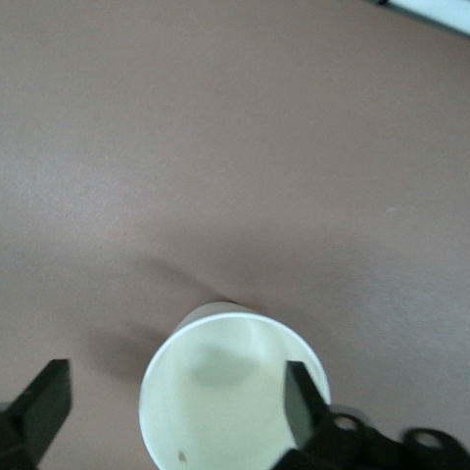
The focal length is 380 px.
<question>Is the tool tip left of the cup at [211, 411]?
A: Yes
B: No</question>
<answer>A: Yes</answer>
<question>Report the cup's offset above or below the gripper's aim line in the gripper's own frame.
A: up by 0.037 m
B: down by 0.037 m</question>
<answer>B: down by 0.037 m</answer>
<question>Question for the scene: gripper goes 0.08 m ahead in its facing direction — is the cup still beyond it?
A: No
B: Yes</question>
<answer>A: No</answer>
